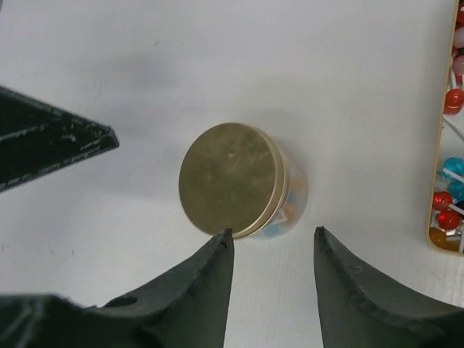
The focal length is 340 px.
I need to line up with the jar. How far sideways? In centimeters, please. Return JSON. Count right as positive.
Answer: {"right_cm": -2.3}
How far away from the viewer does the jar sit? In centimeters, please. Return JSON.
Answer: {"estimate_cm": 23.7}
